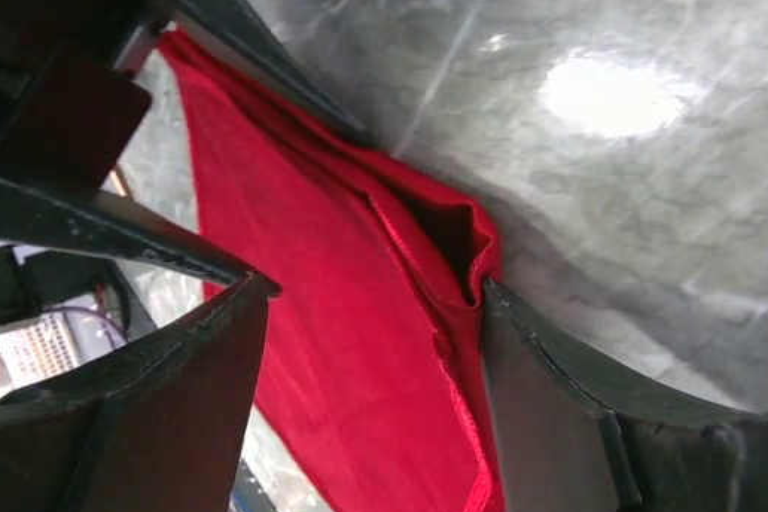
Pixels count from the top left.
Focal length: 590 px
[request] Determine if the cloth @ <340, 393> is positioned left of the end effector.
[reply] yes
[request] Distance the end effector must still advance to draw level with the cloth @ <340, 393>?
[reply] 32 mm
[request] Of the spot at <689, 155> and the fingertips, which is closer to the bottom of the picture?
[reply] the fingertips
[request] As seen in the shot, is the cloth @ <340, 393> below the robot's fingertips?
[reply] yes
